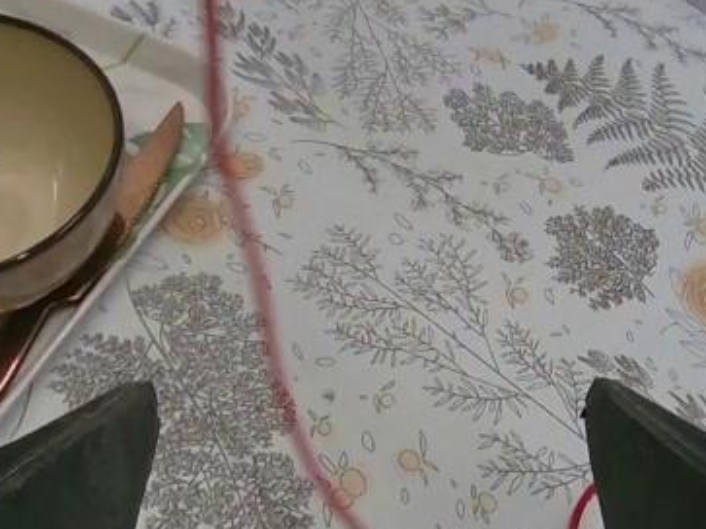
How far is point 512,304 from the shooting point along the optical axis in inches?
13.54

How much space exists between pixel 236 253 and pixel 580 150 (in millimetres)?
191

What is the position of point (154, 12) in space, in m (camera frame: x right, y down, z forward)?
(-0.109, -0.139, 0.431)

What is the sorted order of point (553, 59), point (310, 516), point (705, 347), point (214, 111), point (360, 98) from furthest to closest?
point (553, 59)
point (360, 98)
point (214, 111)
point (705, 347)
point (310, 516)

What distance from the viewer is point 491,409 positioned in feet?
1.025

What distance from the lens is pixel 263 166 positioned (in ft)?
1.231

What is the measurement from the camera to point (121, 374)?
305 mm

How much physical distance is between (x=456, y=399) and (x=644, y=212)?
0.151 metres

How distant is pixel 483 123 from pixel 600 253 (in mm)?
96

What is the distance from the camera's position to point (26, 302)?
27.7 cm

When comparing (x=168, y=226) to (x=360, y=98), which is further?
(x=360, y=98)

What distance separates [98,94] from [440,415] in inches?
7.24

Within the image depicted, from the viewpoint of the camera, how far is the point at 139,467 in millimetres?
137

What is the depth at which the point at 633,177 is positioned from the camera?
1.305 ft

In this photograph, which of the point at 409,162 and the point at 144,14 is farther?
the point at 144,14

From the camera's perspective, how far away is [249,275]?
1.108ft

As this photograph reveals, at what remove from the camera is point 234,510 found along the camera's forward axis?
0.913 ft

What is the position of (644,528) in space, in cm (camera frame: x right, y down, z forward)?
(4.4, 4.0, 11.3)

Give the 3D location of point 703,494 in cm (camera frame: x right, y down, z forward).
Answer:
(4.4, 2.9, 9.2)

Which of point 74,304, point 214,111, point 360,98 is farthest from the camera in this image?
point 360,98

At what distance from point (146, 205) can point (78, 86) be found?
0.061 metres

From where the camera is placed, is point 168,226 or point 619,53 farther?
point 619,53

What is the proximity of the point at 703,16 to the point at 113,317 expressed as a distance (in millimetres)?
406
